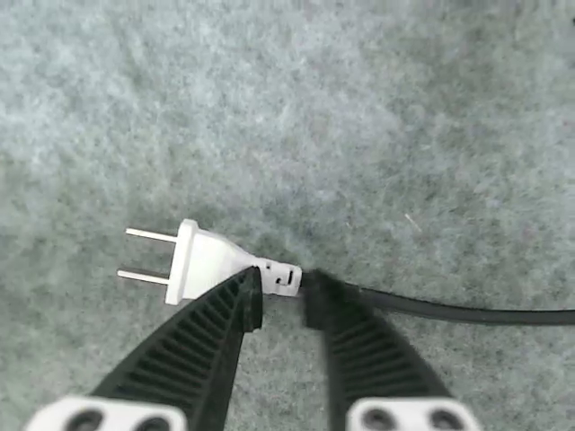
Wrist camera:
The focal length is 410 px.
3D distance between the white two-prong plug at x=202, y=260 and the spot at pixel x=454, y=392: 96mm
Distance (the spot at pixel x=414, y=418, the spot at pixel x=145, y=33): 120mm
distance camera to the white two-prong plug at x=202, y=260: 117mm
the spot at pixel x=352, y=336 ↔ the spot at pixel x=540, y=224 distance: 80mm
